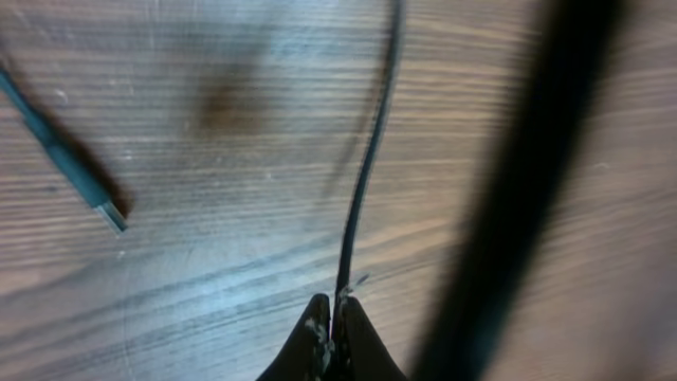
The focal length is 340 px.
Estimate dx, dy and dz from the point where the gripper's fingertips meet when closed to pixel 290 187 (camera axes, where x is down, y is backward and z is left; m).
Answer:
(-0.035, -0.059, 0.021)

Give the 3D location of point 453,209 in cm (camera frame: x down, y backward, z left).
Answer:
(0.9, -18.2, -6.0)

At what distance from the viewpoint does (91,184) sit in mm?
131

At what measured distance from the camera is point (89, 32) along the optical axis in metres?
0.118

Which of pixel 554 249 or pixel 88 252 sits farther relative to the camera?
pixel 554 249

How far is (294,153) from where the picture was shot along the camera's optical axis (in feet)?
0.493

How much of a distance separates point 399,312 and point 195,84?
0.154 m

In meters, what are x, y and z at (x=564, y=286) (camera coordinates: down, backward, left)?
(0.063, -0.225, -0.149)

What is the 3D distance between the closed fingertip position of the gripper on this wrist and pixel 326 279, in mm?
80

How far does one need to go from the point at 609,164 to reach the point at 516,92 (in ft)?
0.284

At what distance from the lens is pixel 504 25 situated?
160 mm

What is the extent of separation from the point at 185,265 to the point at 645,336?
1.119 feet

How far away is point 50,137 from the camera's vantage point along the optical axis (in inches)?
4.86

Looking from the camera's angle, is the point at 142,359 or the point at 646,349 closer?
the point at 142,359

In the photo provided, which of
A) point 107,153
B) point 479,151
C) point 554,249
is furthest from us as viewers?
point 554,249

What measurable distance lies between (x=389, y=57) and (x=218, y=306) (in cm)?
13.8

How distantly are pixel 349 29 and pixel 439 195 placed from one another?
0.091 m

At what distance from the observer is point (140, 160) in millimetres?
134

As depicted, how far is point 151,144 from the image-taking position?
0.438 ft

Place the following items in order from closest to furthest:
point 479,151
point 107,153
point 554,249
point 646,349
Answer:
point 107,153
point 479,151
point 554,249
point 646,349

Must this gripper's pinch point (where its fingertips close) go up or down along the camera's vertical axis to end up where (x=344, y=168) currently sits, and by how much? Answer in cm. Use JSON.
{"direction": "up", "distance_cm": 4.4}

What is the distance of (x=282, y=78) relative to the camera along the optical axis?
5.51 inches

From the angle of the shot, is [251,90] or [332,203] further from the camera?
[332,203]

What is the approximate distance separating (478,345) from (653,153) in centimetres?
16.2

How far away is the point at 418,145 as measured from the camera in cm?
16.6

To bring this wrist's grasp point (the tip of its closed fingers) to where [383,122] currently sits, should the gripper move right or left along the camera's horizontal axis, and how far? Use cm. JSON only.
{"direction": "right", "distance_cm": 2.1}

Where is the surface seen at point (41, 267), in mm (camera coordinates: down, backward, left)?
(30, -135, 118)
